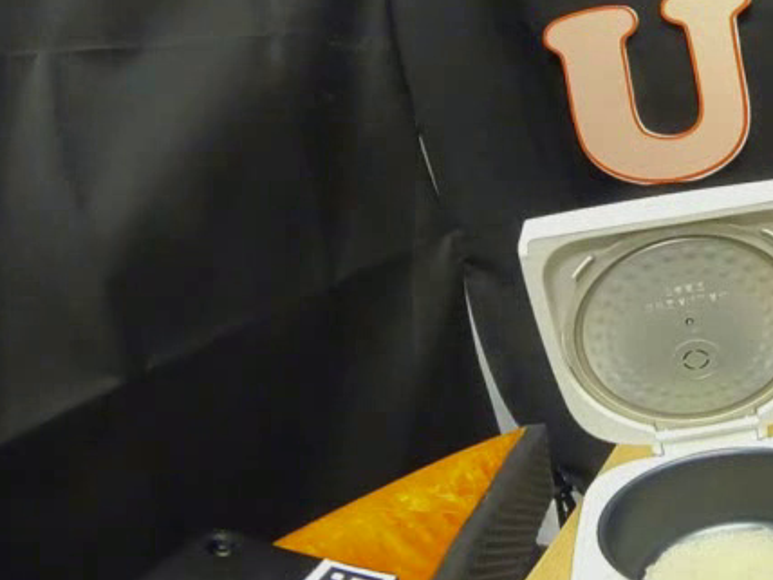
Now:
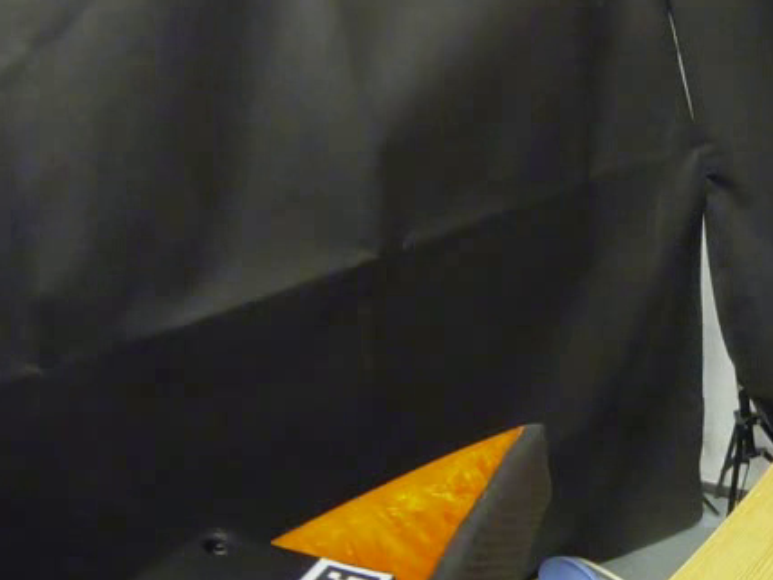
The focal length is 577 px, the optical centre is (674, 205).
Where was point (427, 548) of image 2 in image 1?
on the gripper
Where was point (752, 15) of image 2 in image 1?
[483, 88]
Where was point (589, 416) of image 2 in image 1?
hidden
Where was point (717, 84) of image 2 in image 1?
[458, 162]
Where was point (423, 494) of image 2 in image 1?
on the gripper
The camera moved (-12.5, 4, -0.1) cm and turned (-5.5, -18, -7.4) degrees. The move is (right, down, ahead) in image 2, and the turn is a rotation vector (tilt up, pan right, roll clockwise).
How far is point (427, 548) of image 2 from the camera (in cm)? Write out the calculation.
In image 1: it moves with the camera, so can't triangulate
Depth: about 8.1 cm
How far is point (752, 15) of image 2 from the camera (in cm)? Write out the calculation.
In image 1: (483, 88)
Lens distortion: too large to triangulate
Depth: about 95.0 cm
